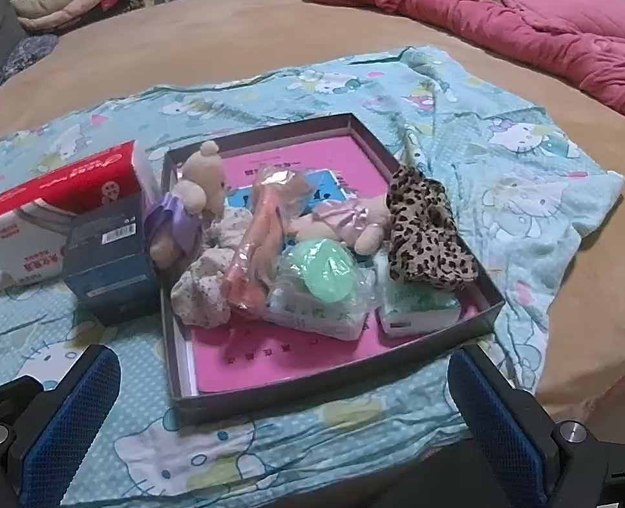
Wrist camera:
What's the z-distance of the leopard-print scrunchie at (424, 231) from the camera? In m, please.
0.263 m
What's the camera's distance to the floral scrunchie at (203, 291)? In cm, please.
25.5 cm
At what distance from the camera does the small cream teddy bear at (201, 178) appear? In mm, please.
289 mm
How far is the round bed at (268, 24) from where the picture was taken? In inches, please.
36.0 in
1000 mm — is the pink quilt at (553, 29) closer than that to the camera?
Yes
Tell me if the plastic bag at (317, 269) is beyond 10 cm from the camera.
Yes
